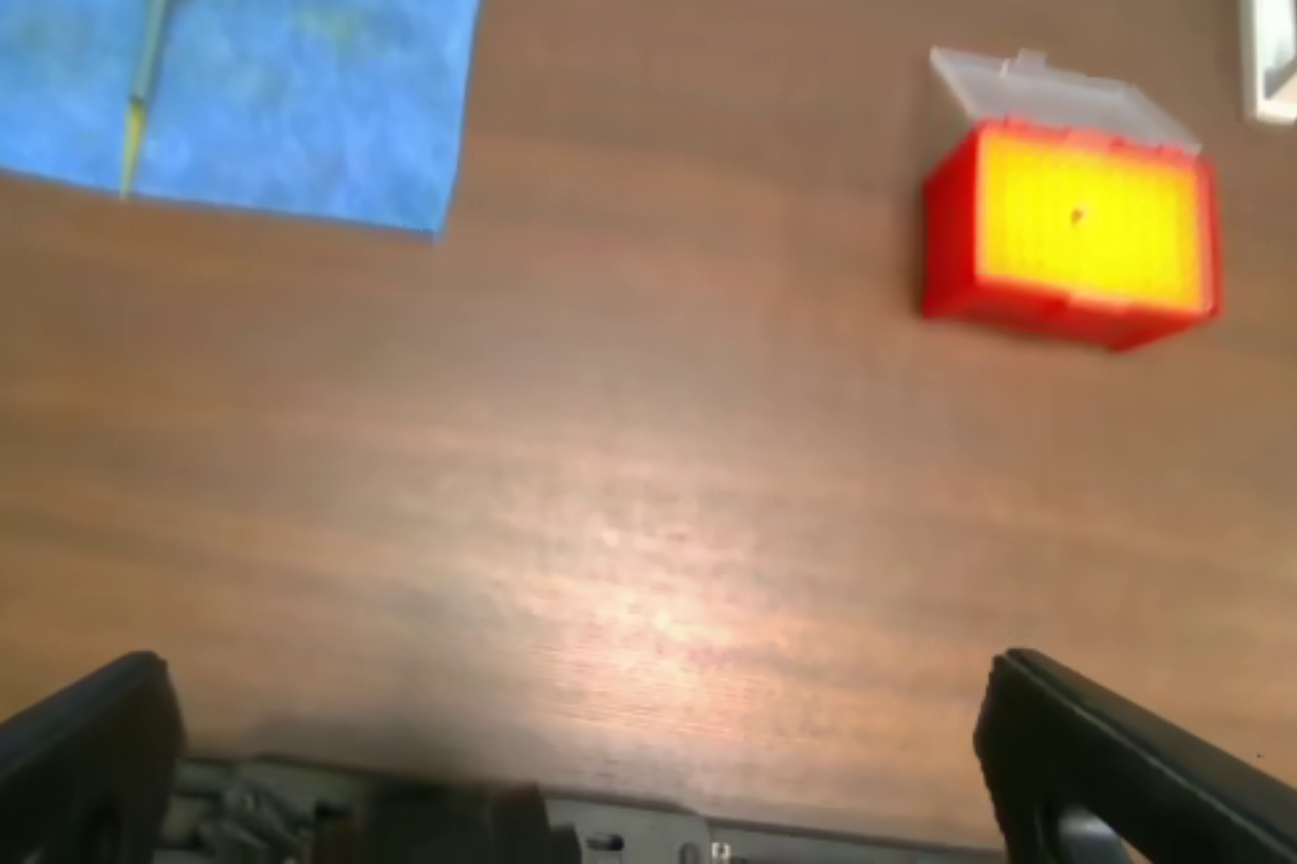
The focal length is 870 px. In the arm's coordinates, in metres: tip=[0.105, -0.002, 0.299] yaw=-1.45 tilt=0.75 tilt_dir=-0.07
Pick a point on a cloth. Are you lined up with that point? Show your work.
Cloth: pixel (306, 105)
Going straight down, the gripper lands at: (483, 640)
Gap right in the image ≈ -0.103 m
Gap up in the image ≈ 0.260 m
Image right, in the arm's axes = (cos(yaw), sin(yaw)) = (cos(-1.45), sin(-1.45)) = (0.121, -0.993)
Image up, in the arm's axes = (-sin(yaw), cos(yaw)) = (0.993, 0.121)
Move = gap right · image right + gap up · image up = -0.103 · (0.121, -0.993) + 0.260 · (0.993, 0.121) = (0.246, 0.134) m
New position = tip + move = (0.105, -0.002) + (0.246, 0.134) = (0.351, 0.132) m
Length of the move = √(0.246² + 0.134²) = 0.280 m
Lined up (within 0.02 m)? 0.280 ≥ 0.02, so no
